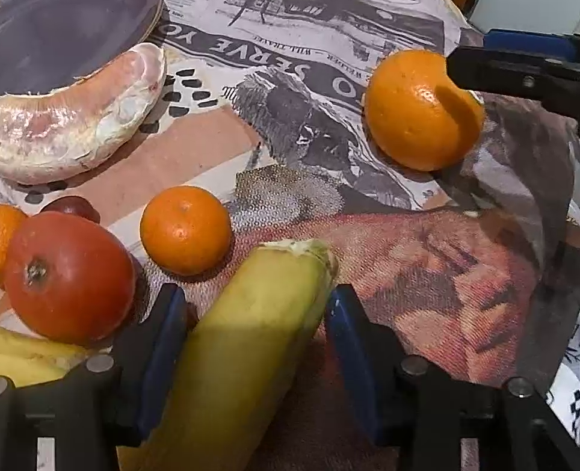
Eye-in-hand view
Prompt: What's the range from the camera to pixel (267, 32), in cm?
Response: 22.0 centimeters.

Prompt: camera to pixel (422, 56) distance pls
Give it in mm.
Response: 166 millimeters.

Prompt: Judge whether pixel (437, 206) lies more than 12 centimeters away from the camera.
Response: Yes.

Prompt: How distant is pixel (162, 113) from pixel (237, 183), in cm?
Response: 6.0 centimeters.

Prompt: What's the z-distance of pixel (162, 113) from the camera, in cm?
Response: 17.7 centimeters.

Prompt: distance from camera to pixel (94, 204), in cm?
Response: 15.2 centimeters.

